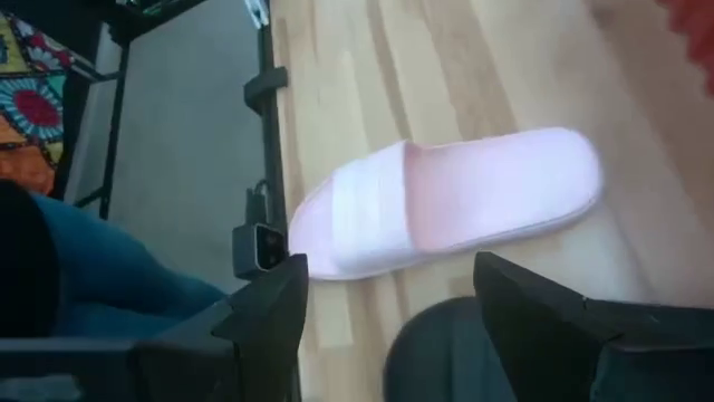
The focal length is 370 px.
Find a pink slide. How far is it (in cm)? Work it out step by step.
Location: (417, 202)
Edge pixels: (289, 234), (595, 155)
Size in the image = √((595 − 289)² + (234 − 155)²) = 316 px
Actual size ≈ 25.0 cm
Distance from the camera = focal length × actual size / size in the image = 370 × 25.0 / 316 = 29.3 cm
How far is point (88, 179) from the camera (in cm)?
204.3
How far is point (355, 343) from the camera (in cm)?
31.1
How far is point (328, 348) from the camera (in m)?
0.32
